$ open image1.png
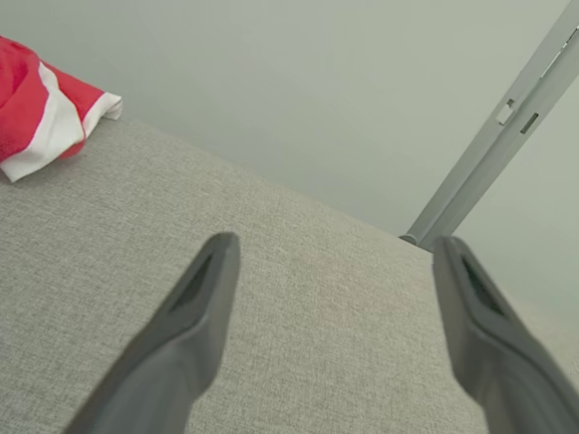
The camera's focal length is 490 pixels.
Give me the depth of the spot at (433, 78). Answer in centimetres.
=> 67.6
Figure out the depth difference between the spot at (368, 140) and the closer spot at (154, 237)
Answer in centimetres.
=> 42.1
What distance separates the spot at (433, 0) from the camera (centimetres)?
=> 62.8
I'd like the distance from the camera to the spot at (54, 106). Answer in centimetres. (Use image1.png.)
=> 30.2
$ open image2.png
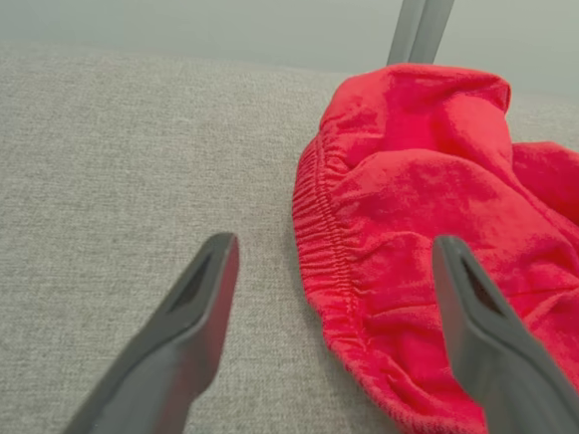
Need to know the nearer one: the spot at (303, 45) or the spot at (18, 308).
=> spot at (18, 308)
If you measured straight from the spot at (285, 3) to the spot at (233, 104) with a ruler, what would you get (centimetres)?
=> 38.3
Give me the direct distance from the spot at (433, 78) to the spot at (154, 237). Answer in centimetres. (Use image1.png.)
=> 51.1
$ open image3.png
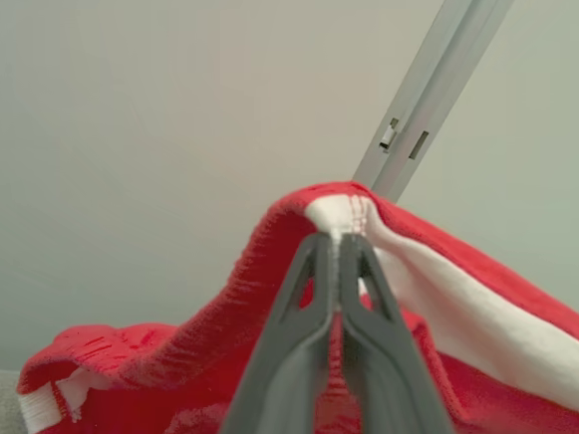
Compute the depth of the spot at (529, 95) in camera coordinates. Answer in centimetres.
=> 53.9
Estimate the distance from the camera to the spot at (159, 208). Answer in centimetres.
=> 48.2
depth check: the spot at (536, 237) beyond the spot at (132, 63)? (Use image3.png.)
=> yes
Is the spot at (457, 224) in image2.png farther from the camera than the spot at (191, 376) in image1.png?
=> yes
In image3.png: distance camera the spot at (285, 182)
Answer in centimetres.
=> 50.5
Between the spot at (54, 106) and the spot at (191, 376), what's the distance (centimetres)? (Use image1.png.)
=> 27.2
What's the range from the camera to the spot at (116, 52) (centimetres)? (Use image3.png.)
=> 40.7
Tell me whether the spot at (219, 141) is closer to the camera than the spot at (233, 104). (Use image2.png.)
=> yes
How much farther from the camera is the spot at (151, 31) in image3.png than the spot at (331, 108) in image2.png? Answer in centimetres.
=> 20.2
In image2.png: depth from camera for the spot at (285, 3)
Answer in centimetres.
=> 62.0
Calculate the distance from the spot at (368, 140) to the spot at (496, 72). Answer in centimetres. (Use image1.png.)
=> 20.2
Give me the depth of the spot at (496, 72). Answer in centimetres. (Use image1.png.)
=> 66.5
